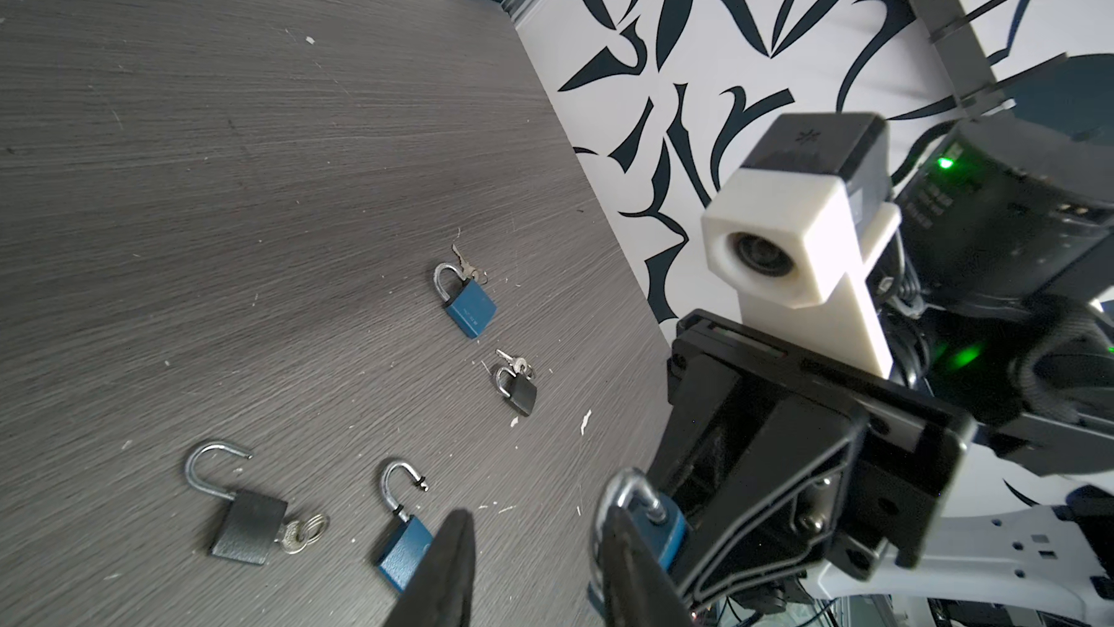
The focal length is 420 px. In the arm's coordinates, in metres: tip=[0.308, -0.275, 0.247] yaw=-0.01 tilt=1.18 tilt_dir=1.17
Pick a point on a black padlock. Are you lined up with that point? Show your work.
Black padlock: at (256, 528)
Where the gripper would land if lowered straight down: (258, 562)
Gap right in the image ≈ -0.005 m
Gap up in the image ≈ 0.016 m
Image right, in the arm's axes = (cos(yaw), sin(yaw)) = (cos(-0.01), sin(-0.01)) = (1.000, -0.010)
Image up, in the arm's axes = (-sin(yaw), cos(yaw)) = (0.010, 1.000)
Move = gap right × image right + gap up × image up = -0.005 × (1.000, -0.010) + 0.016 × (0.010, 1.000) = (-0.005, 0.016) m
New position = tip + move = (0.308, -0.275) + (-0.005, 0.016) = (0.303, -0.259) m
Distance to move = √((-0.005)² + 0.016²) = 0.017 m
Lined up (within 0.02 m)? 0.017 < 0.02, so yes
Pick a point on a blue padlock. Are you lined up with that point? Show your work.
Blue padlock: at (628, 492)
Where the gripper would land if lowered straight down: (258, 562)
Gap right in the image ≈ 0.036 m
Gap up in the image ≈ 0.011 m
Image right, in the arm's axes = (cos(yaw), sin(yaw)) = (cos(-0.01), sin(-0.01)) = (1.000, -0.010)
Image up, in the arm's axes = (-sin(yaw), cos(yaw)) = (0.010, 1.000)
Move = gap right × image right + gap up × image up = 0.036 × (1.000, -0.010) + 0.011 × (0.010, 1.000) = (0.036, 0.011) m
New position = tip + move = (0.308, -0.275) + (0.036, 0.011) = (0.344, -0.264) m
Distance to move = √(0.036² + 0.011²) = 0.038 m
Lined up (within 0.02 m)? 0.038 ≥ 0.02, so no
